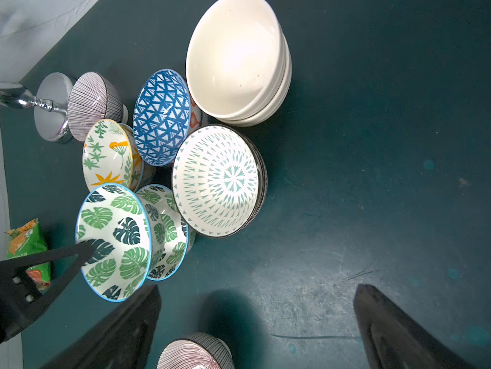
What's the image-vertical offset of the cream bowls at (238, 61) from the gripper's line in the wrist camera?
up: 9.9 cm

Along the approach axis, how far is the white lattice bowl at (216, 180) ahead of the jaws?
approx. 19.4 cm

is it lined up with the white lattice bowl within 3 cm or not
Return a boolean.
false

Please say if the cream bowls is on the left or right of the tool.
left

Determine if the end effector, advanced 10 cm along its pointing direction, would still be short of the cream bowls. Return a boolean.
true

